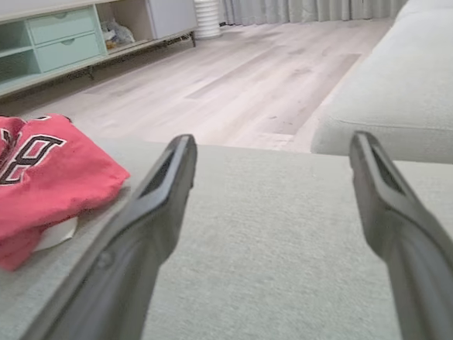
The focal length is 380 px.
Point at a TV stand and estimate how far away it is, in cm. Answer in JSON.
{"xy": [14, 51], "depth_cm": 192.6}
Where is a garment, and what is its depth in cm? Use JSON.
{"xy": [14, 173], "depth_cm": 34.1}
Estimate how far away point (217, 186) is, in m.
0.40
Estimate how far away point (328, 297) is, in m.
0.25
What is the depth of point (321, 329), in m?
0.23
